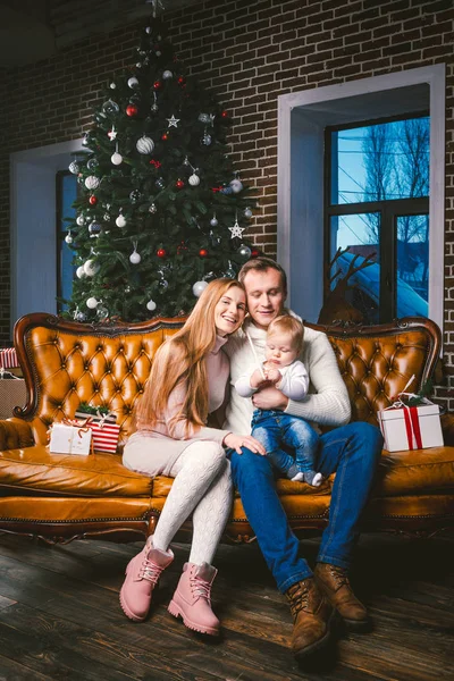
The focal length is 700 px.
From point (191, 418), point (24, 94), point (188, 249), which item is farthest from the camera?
point (24, 94)

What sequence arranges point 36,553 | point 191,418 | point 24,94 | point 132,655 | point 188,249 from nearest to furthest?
point 132,655, point 191,418, point 36,553, point 188,249, point 24,94

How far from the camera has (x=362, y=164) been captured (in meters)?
5.81

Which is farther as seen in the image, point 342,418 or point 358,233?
point 358,233

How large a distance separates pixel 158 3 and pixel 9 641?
5.32m

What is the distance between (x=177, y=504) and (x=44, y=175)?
19.9 ft

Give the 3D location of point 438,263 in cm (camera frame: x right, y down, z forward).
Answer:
(142, -51, 470)

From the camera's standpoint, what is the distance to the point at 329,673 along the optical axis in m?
2.03

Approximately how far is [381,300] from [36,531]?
3.77 m

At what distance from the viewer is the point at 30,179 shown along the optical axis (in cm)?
751

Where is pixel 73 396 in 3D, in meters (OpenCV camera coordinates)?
(-0.73, 0.27, 3.33)

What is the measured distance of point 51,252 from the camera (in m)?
7.71

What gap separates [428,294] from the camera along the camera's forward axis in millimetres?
5168

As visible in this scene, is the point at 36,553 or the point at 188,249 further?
the point at 188,249

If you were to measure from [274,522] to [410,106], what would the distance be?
4.04 meters

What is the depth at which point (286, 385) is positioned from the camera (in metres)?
2.62

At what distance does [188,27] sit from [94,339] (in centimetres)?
366

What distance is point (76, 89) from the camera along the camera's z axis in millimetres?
6820

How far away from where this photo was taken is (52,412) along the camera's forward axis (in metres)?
3.28

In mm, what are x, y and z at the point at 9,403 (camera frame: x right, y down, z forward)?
(-1473, 427, 4754)

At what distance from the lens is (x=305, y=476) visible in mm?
2547

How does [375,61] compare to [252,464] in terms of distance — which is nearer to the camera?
[252,464]

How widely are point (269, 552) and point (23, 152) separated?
6132 mm
